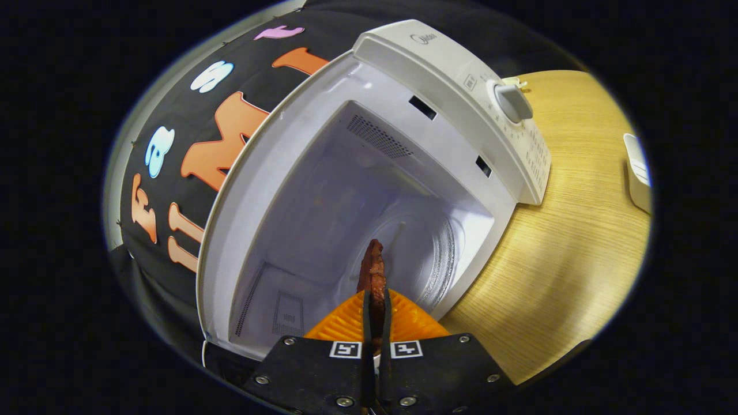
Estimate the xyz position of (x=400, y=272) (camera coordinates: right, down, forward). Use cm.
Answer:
(3.5, 8.4, 23.2)

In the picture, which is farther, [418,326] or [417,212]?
[417,212]

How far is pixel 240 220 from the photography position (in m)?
0.09

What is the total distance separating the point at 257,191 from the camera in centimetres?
8.7

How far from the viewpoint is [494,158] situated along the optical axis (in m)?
0.13

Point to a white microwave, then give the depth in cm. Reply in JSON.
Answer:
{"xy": [460, 104], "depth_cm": 9.6}

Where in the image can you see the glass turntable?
(439, 259)

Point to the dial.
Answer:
(512,103)

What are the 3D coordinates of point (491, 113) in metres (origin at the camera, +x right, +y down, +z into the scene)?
(0.081, -0.080, 0.092)

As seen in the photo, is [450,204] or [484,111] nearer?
[484,111]

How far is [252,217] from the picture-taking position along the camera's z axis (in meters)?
0.09

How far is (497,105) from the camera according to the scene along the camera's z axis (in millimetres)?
90

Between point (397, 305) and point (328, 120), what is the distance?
0.448 feet

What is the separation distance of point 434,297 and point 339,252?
21.2 centimetres

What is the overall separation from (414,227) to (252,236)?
20.7 cm

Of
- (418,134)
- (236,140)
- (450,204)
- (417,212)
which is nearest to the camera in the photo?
(418,134)

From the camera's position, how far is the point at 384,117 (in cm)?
10.5

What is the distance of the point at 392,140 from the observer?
0.13m

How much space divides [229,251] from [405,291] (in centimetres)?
19.1

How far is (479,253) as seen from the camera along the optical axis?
169mm
